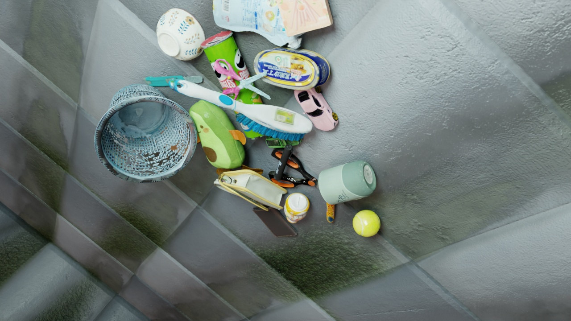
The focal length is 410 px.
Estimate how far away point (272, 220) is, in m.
1.20
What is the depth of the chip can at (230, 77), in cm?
89.7
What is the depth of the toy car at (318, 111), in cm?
85.8
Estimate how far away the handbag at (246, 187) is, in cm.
109.0
